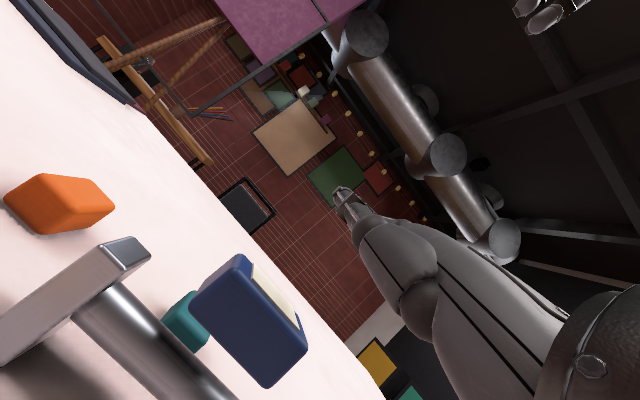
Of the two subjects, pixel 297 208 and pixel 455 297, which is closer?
pixel 455 297

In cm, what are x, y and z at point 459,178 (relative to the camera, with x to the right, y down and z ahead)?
(153.9, -23.7, 274.6)

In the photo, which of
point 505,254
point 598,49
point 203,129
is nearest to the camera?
point 598,49

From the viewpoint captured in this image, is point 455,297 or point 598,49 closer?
point 455,297

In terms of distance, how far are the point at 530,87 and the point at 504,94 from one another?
21.1 cm

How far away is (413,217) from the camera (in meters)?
4.869

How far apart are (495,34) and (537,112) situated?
0.756 metres

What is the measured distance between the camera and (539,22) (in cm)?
15.6

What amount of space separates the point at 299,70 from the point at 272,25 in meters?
2.385

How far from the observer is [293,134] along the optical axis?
13.878ft

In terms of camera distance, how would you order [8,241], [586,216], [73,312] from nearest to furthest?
[73,312]
[8,241]
[586,216]

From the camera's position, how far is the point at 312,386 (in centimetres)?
46.6

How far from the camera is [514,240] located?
9.498 ft

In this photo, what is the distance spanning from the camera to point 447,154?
2681mm

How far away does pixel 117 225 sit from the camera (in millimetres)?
295

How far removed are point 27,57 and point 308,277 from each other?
426.6 centimetres

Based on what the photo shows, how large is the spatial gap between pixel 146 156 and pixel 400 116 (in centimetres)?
251.9

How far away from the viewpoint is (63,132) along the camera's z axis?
0.346 meters

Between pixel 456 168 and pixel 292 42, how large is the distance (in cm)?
206.7

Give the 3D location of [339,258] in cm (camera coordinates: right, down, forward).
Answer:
(35.3, 106.0, 450.7)

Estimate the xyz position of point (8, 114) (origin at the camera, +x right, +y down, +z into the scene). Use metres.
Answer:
(-0.336, -0.092, 0.269)

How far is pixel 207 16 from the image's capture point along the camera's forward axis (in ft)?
13.100

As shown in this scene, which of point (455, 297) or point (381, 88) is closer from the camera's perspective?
point (455, 297)
